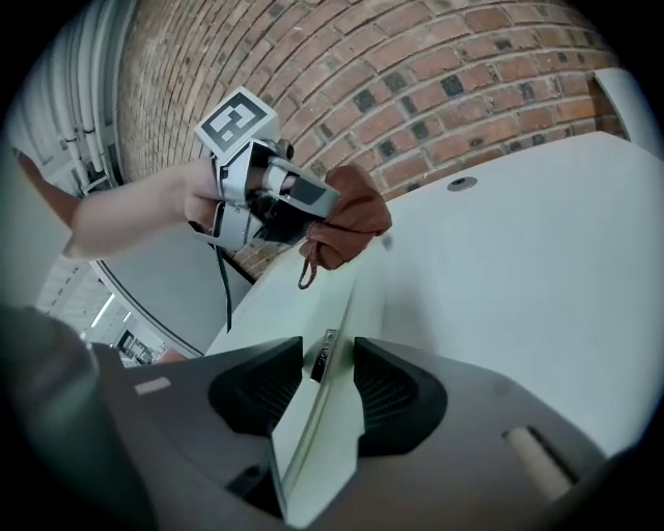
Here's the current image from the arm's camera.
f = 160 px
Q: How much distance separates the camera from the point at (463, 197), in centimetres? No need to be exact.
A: 20cm
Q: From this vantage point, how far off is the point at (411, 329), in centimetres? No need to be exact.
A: 13cm
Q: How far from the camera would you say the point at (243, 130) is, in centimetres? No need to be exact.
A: 10cm
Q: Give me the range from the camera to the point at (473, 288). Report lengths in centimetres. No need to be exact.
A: 12cm
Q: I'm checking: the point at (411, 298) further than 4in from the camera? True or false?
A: True
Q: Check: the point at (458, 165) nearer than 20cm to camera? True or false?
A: False
